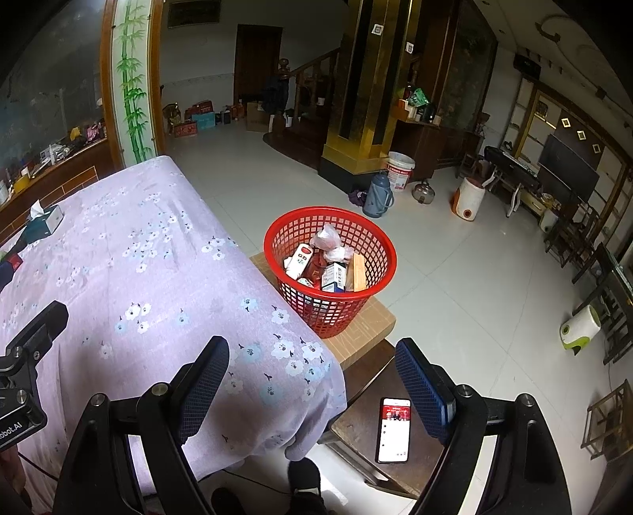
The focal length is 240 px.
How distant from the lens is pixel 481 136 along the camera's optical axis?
10.799ft

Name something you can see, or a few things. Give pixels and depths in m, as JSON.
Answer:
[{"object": "red basket", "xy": [330, 257], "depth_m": 0.443}, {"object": "wooden stool", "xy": [368, 329], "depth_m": 0.492}]

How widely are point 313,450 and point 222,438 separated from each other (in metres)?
0.773

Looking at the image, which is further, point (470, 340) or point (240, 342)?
point (470, 340)

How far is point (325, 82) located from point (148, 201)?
11.168ft

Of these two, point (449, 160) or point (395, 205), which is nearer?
point (395, 205)

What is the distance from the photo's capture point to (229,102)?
12.218 ft

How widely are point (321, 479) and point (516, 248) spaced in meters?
2.834

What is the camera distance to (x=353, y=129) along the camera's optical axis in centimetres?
175.1

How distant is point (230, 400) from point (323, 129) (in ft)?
9.874

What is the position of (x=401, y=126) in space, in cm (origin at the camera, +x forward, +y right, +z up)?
(206.4, 92.5, 152.4)

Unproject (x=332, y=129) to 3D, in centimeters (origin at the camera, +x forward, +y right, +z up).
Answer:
(190.1, 18.2, 128.8)

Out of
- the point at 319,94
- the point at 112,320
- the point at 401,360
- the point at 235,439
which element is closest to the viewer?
the point at 401,360

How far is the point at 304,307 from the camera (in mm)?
364

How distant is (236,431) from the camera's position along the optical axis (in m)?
0.207

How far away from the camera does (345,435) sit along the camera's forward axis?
436 mm

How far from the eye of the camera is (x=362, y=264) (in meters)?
0.433

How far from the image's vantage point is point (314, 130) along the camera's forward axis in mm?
2621
